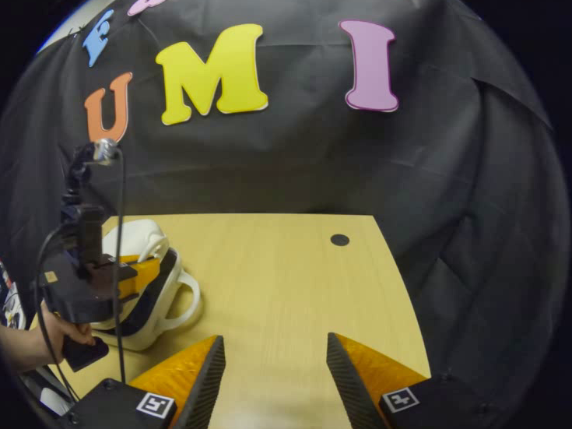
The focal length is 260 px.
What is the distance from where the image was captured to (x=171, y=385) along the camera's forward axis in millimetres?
75

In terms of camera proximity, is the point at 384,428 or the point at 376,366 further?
the point at 376,366

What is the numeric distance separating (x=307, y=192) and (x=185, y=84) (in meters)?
0.57

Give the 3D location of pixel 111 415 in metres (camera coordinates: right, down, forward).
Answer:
(-0.056, 0.070, 0.041)

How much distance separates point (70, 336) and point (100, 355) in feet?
0.19

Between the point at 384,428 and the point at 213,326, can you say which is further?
the point at 213,326

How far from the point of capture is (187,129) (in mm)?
745

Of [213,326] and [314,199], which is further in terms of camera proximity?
[314,199]

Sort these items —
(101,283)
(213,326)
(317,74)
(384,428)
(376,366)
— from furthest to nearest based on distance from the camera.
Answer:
(317,74), (213,326), (101,283), (376,366), (384,428)

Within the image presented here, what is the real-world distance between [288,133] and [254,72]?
0.24 m

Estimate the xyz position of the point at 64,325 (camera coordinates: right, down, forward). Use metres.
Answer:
(-0.256, 0.129, 0.181)

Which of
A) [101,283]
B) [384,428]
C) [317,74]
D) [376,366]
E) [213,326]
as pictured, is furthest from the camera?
[317,74]

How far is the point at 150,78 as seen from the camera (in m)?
0.65

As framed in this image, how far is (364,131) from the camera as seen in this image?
720 mm

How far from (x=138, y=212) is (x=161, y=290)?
61.7cm

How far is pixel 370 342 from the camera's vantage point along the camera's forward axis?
0.41 m

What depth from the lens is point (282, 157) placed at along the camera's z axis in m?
0.78

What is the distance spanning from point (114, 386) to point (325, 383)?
39.8 centimetres

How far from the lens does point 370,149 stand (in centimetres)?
74.5

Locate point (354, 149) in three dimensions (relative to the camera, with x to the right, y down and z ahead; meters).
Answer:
(0.209, -0.231, 0.749)

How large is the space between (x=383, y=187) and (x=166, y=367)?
0.83 m

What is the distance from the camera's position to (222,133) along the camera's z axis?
29.42 inches

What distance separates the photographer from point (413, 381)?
78mm
